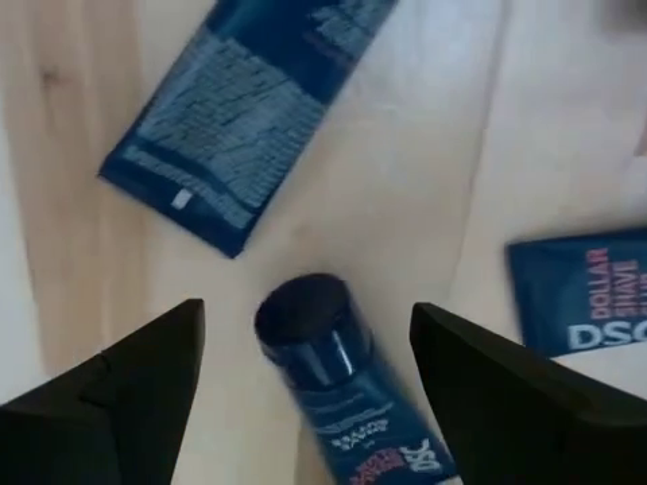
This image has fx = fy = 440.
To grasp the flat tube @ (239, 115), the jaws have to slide left.
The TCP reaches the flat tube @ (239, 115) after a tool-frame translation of 0.017 m to the left, 0.048 m up and 0.014 m forward.
